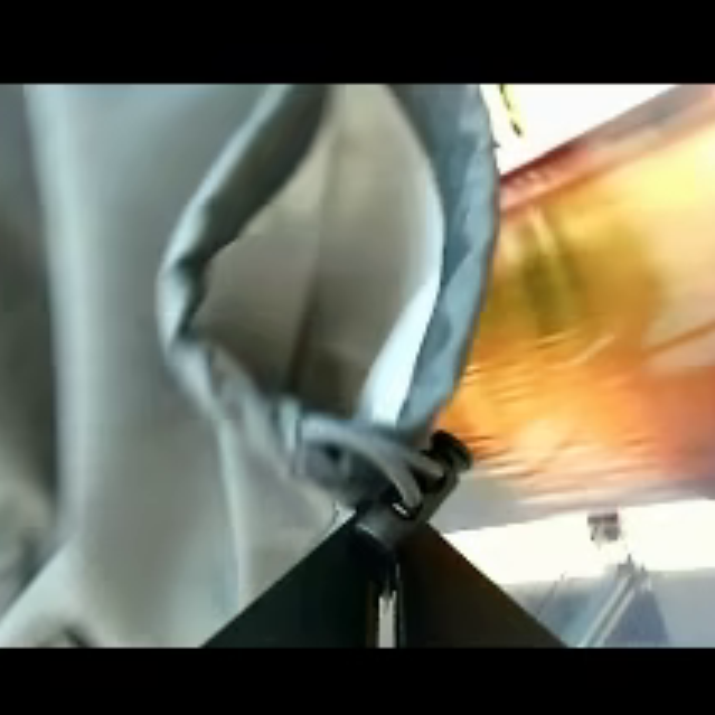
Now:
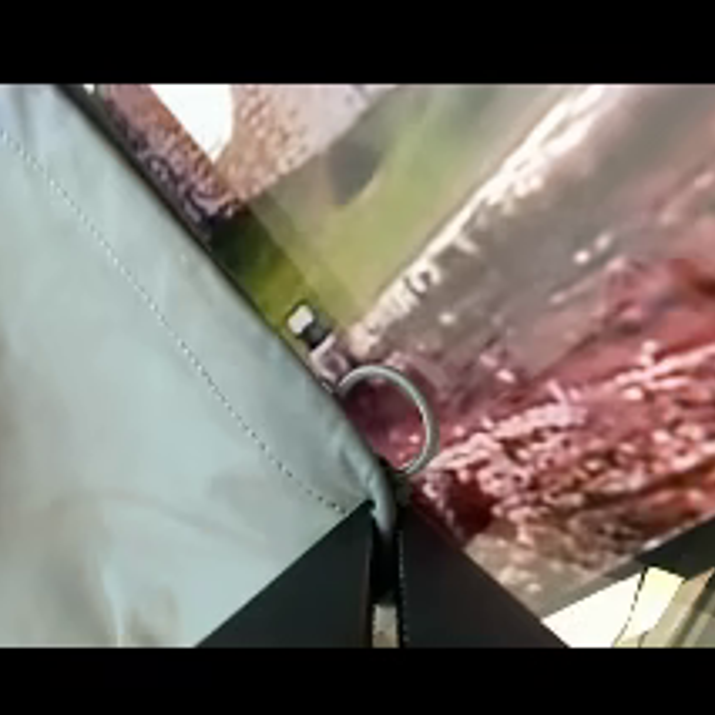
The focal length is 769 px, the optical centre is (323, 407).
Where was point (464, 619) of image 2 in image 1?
on the gripper
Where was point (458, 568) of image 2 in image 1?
on the gripper
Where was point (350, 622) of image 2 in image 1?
on the gripper
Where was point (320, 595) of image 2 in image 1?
on the gripper
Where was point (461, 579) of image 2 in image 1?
on the gripper
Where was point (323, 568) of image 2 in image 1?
on the gripper
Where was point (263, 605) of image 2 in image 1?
on the gripper
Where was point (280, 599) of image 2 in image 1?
on the gripper
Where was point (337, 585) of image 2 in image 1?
on the gripper
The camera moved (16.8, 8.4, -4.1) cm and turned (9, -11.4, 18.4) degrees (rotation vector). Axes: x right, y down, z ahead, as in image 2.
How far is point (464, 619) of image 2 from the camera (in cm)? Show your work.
In image 1: it moves with the camera, so can't triangulate
Estimated depth ~ 11.0 cm
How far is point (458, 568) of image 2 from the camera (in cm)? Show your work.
In image 1: it moves with the camera, so can't triangulate
Estimated depth ~ 12.8 cm
